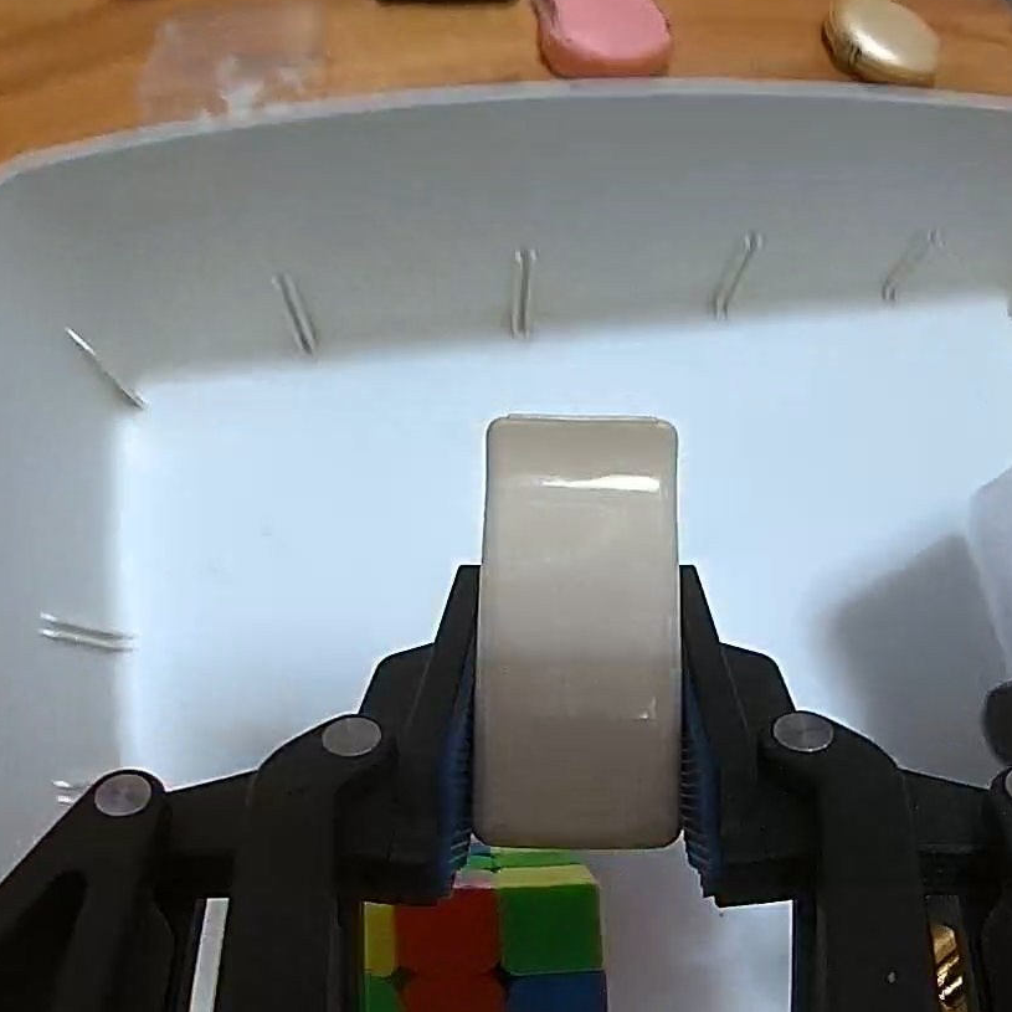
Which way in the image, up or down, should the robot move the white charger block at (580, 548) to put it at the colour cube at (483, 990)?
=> down
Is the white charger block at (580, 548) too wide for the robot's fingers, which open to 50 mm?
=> no
